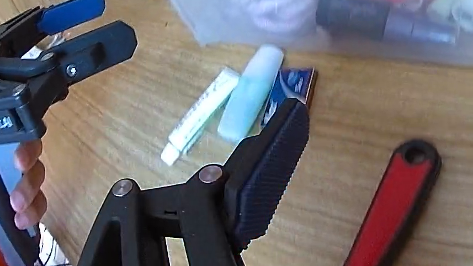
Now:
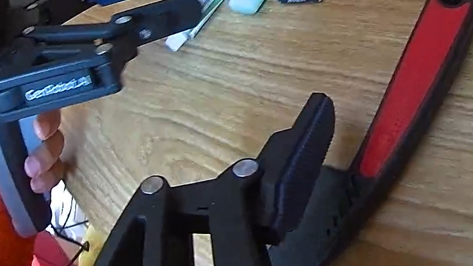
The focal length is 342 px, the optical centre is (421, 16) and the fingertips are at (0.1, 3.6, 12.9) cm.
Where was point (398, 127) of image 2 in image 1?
[369, 261]
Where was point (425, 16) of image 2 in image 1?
[391, 170]
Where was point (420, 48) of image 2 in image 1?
[387, 198]
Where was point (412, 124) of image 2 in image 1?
[380, 260]
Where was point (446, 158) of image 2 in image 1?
out of view
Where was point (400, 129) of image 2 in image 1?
[371, 263]
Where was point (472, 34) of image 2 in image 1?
[431, 187]
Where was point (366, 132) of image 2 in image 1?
[343, 264]
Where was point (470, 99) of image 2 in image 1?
[430, 241]
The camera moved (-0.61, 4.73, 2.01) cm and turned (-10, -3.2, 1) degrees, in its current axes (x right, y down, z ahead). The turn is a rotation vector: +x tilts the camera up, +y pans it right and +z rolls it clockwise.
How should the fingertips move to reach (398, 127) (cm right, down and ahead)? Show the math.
Same point in image 1: (369, 261)
Lens distortion: too large to triangulate
Estimated depth ~ 11.5 cm
Right of the camera ~ -0.8 cm
Down from the camera ~ 3.9 cm
From the fingertips = (right, down, depth) - fingertips = (-0.8, 3.9, 11.5) - (0.1, 3.6, 12.9) = (-0.9, 0.3, -1.4) cm
Would closing now pinch that exact spot? yes
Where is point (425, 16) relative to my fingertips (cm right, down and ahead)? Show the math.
Same point in image 1: (391, 170)
Lens distortion: too large to triangulate
Estimated depth ~ 14.4 cm
Right of the camera = (x - centre x) * depth / focal length = (425 - 421) * 14.4 / 342 = 0.2 cm
Down from the camera = (y - centre y) * depth / focal length = (16 - 16) * 14.4 / 342 = 0.0 cm
From the fingertips = (right, down, depth) - fingertips = (0.2, 0.0, 14.4) - (0.1, 3.6, 12.9) = (0.1, -3.6, 1.5) cm
Would closing now pinch that exact spot? no
